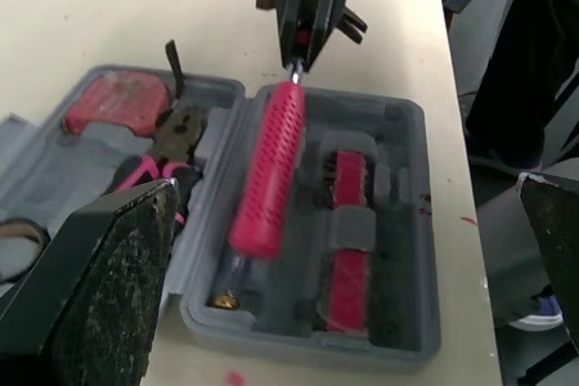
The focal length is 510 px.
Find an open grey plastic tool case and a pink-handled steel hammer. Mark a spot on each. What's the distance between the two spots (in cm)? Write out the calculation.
Open grey plastic tool case: at (400, 257), depth ≈ 26.6 cm
Pink-handled steel hammer: at (268, 170), depth ≈ 25.9 cm
Offset in the image plane ≈ 8.3 cm
Depth offset = 26.6 - 25.9 = 0.7 cm
Distance = √(offset in the image plane² + depth offset²) = √(8.3² + 0.7²) = 8.3 cm
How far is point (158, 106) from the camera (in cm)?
33.8
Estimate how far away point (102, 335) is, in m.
0.066
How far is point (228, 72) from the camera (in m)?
0.401
